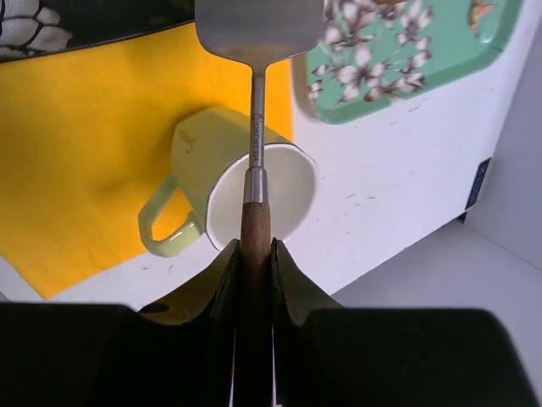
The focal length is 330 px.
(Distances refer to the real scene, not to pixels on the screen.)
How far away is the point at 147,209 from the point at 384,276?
20.35 inches

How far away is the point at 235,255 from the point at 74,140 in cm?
18.6

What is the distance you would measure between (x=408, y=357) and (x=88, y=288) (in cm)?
33.9

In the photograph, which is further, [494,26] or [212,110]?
[494,26]

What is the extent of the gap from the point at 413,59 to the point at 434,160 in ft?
0.613

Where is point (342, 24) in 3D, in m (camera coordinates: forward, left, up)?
(0.297, -0.064, 0.166)

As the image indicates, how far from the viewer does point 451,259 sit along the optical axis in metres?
0.643

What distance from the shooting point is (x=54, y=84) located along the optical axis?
0.213 m

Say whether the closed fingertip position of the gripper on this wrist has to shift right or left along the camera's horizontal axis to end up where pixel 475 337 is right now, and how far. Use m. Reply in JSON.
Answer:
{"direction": "right", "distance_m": 0.026}

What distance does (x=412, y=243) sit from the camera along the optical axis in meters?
0.609

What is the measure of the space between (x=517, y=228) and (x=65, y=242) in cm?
70.9

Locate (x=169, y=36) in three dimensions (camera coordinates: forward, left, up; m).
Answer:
(0.231, 0.071, 0.121)

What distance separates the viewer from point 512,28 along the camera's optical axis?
40.0cm

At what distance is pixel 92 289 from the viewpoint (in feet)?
1.023

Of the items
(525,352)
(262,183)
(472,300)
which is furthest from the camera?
(472,300)

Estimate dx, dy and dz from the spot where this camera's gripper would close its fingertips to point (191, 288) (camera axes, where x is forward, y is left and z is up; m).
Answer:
(-0.061, 0.015, -0.005)

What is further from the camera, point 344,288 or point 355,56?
point 344,288

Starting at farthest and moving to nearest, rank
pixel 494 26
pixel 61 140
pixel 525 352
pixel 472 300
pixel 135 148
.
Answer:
pixel 472 300 → pixel 525 352 → pixel 494 26 → pixel 135 148 → pixel 61 140

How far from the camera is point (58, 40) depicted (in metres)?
0.190

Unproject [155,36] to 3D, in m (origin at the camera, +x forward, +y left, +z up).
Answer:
(0.226, 0.080, 0.119)

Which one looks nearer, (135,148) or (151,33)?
(151,33)

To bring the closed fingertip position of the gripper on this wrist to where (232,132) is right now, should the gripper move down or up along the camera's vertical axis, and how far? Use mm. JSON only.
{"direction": "up", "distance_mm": 64}

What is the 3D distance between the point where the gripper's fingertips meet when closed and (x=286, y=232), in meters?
0.089

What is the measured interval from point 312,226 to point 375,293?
258mm

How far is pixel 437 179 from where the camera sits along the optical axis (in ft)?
1.739

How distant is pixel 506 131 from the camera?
55.2cm

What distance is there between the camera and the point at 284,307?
0.242 feet
